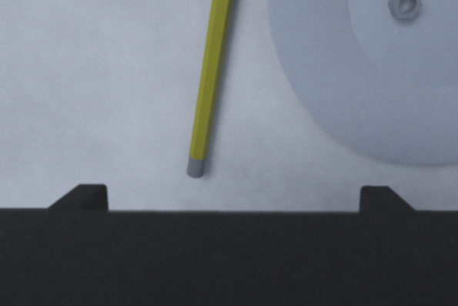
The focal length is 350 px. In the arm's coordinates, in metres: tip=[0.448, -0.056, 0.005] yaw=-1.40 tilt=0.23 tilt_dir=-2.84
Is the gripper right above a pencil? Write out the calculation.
Pencil: pixel (212, 62)
Spot straight below the gripper: (234, 129)
Offset right in the picture ≈ -0.011 m
Offset up in the picture ≈ 0.041 m
Picture right, in the arm's axes = (cos(yaw), sin(yaw)) = (cos(-1.40), sin(-1.40)) = (0.170, -0.985)
Picture up, in the arm's axes = (-sin(yaw), cos(yaw)) = (0.985, 0.170)
Move = offset right * picture right + offset up * picture up = -0.011 * (0.170, -0.985) + 0.041 * (0.985, 0.170) = (0.039, 0.018) m
New position = tip + move = (0.448, -0.056) + (0.039, 0.018) = (0.487, -0.038) m
Distance to move = sqrt(0.039^2 + 0.018^2) = 0.043 m
Lined up (within 0.02 m)? 0.043 >= 0.02, so no
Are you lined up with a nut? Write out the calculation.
Nut: pixel (412, 7)
Spot straight below the gripper: (234, 129)
Offset right in the picture ≈ 0.088 m
Offset up in the picture ≈ 0.069 m
Picture right, in the arm's axes = (cos(yaw), sin(yaw)) = (cos(-1.40), sin(-1.40)) = (0.170, -0.985)
Picture up, in the arm's axes = (-sin(yaw), cos(yaw)) = (0.985, 0.170)
Move = offset right * picture right + offset up * picture up = 0.088 * (0.170, -0.985) + 0.069 * (0.985, 0.170) = (0.083, -0.075) m
New position = tip + move = (0.448, -0.056) + (0.083, -0.075) = (0.531, -0.131) m
Distance to move = sqrt(0.083^2 + (-0.075)^2) = 0.112 m
Lined up (within 0.02 m)? 0.112 >= 0.02, so no
